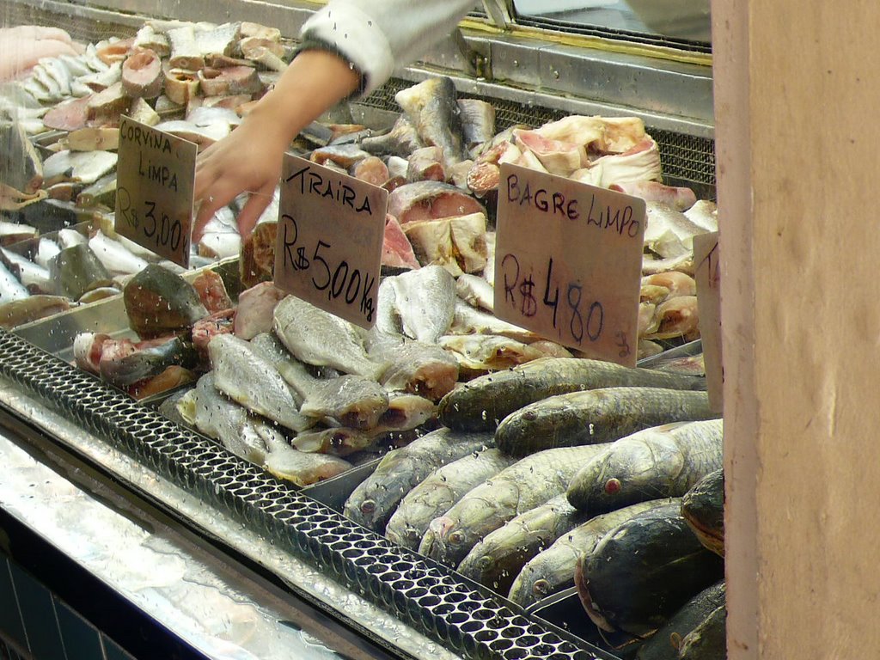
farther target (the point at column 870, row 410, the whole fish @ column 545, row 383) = whole fish @ column 545, row 383
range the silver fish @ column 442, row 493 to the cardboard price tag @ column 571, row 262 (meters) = 0.4
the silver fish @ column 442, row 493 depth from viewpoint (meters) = 1.9
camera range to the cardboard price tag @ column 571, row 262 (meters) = 1.7
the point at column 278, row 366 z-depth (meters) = 2.3
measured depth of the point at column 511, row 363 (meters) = 2.1
